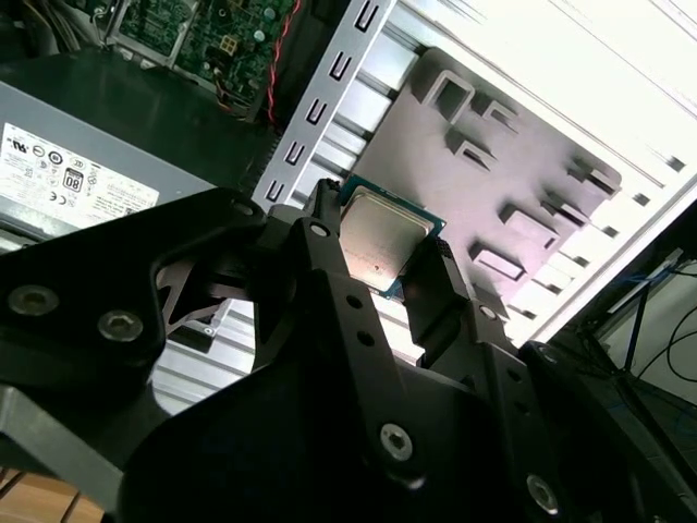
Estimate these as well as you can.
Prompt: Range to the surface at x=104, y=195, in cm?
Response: 23.0 cm

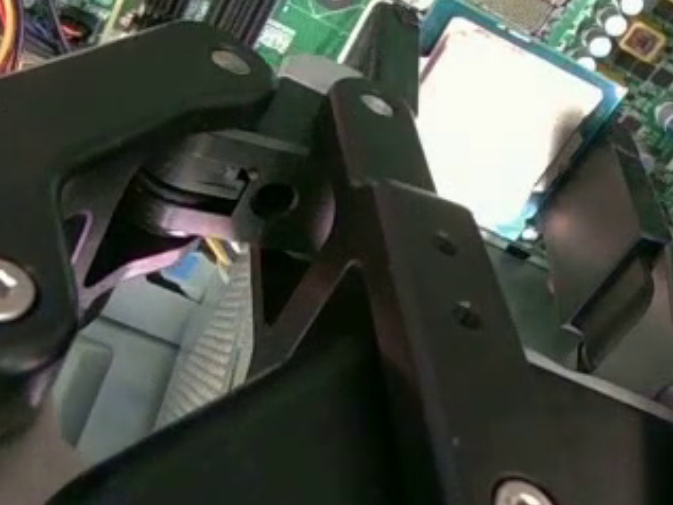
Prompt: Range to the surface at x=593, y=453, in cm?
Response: 8.2 cm

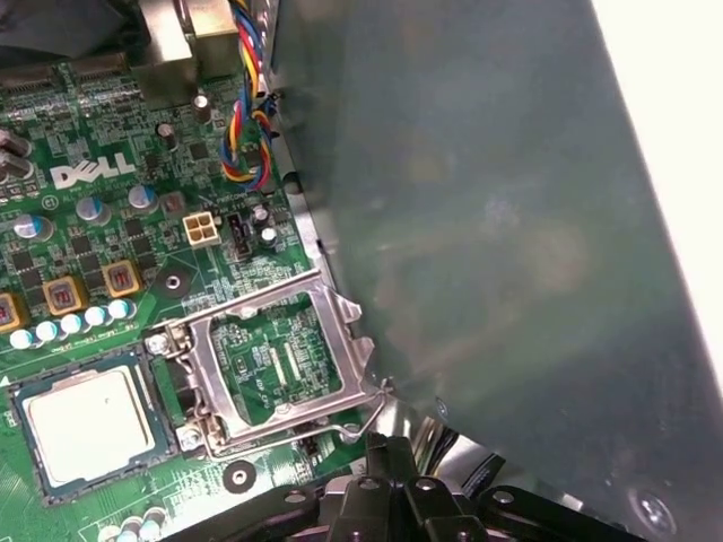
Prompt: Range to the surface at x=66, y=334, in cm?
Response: 15.0 cm

